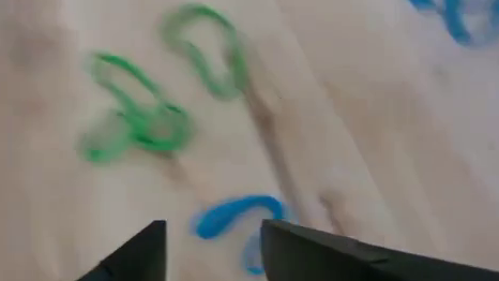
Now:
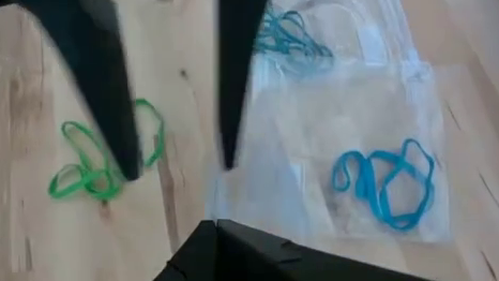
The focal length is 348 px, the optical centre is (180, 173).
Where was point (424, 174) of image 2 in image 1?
out of view
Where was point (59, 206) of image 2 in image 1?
[100, 170]
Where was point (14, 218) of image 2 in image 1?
[39, 201]
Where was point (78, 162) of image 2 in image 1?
[120, 108]
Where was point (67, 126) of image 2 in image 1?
[94, 61]
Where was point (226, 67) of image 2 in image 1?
moved
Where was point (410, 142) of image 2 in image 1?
out of view
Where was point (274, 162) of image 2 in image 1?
[422, 52]
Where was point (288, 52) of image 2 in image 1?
out of view
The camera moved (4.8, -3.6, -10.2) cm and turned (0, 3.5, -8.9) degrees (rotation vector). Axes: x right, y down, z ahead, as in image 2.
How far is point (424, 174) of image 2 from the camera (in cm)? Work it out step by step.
Match in image 1: out of view, so can't triangulate
Depth: about 28.4 cm
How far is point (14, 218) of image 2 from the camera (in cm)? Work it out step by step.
Match in image 1: (39, 201)
Lens distortion: small
Without the rotation = (39, 201) rotated by (0, -3.5, 8.9) degrees = (11, 177)
Parallax in y = 177 - 218 = -41 px
Pixels from centre = 177 - 173 = 4 px
Depth = (focal length * move down - pixels from centre * move ahead) / parallax = (348 * (-3.6) - 4 * (-10.2)) / (-41) = (-1252.8 - (-40.8)) / (-41) = -1212 / (-41) = 29.6 cm
